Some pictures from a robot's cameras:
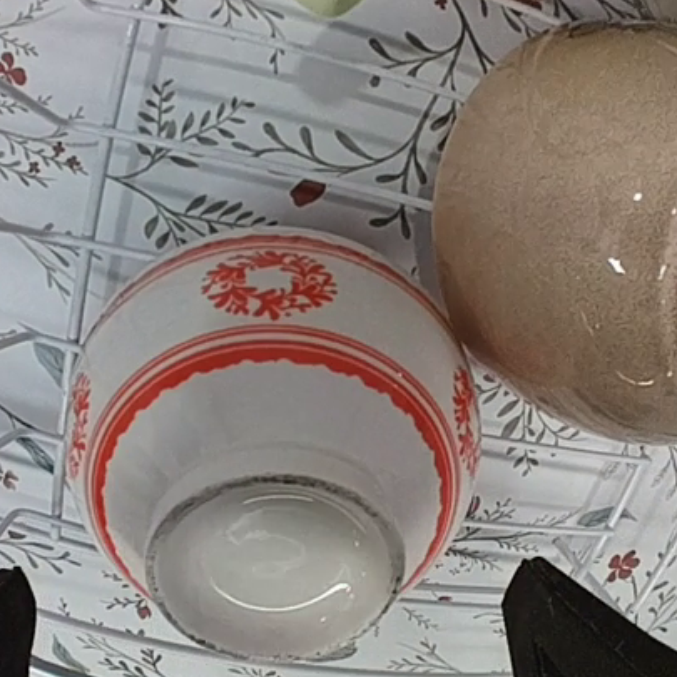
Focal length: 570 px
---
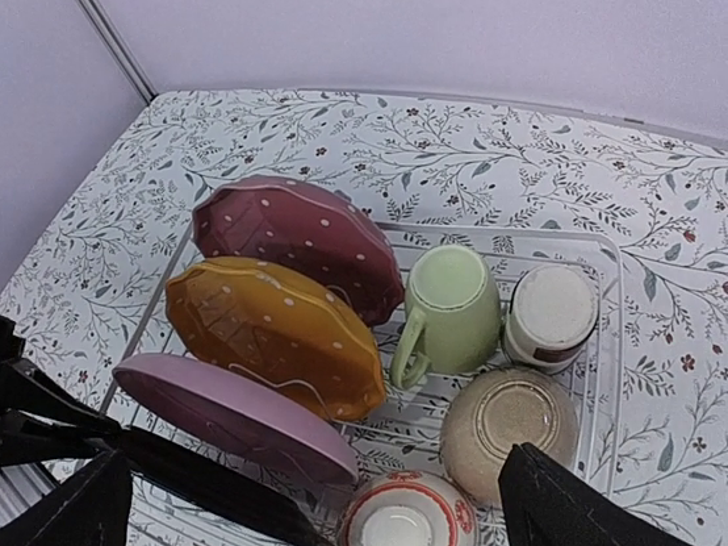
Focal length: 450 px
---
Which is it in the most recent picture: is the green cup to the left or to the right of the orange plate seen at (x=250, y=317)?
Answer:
right
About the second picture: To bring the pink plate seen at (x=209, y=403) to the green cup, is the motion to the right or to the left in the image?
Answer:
right
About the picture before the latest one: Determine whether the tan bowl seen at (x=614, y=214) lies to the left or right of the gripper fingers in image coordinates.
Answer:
right
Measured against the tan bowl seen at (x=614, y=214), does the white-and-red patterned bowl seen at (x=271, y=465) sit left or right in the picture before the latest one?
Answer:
left
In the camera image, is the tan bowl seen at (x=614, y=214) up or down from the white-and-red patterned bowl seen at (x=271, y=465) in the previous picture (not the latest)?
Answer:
up
